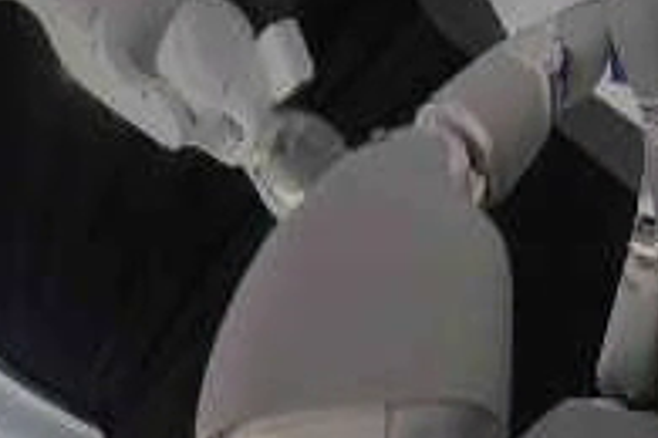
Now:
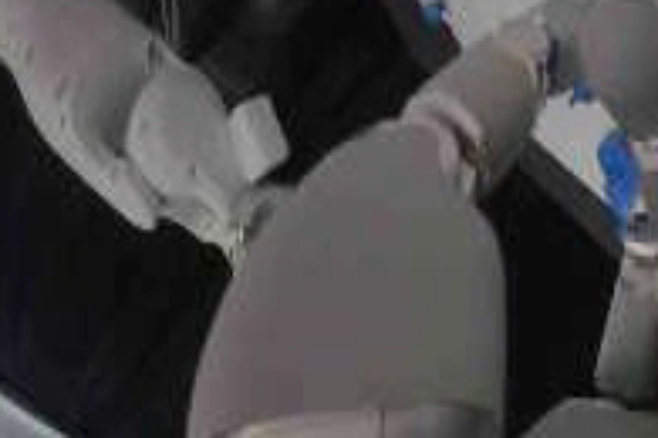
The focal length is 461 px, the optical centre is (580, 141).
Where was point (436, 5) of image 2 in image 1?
out of view
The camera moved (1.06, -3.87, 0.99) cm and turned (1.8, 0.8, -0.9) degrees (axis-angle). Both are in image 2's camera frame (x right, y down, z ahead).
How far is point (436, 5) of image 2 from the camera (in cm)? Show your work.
Match in image 1: out of view, so can't triangulate
Depth ≈ 28.8 cm
